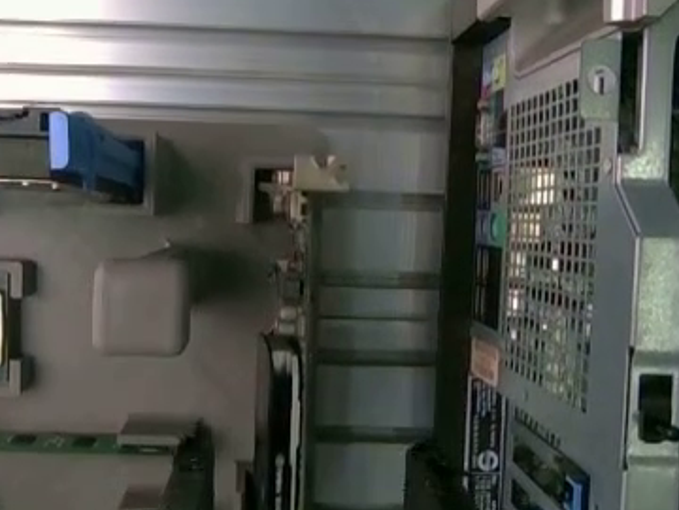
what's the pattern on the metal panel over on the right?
a grid of small holes

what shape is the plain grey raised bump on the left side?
a rounded square

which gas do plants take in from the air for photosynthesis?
carbon dioxide

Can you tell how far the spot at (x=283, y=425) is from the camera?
298 millimetres

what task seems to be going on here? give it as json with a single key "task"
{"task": "working on computer hardware, maybe assembling or taking apart a pc"}

